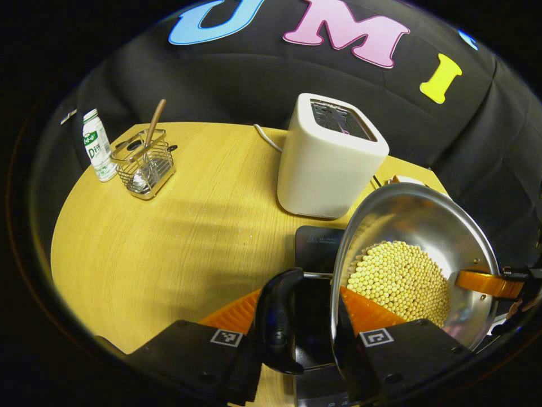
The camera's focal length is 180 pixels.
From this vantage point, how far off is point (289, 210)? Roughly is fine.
30 centimeters
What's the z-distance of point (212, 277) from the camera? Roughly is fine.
22 centimeters
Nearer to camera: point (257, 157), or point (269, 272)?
point (269, 272)
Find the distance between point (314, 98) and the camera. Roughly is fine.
29 centimeters
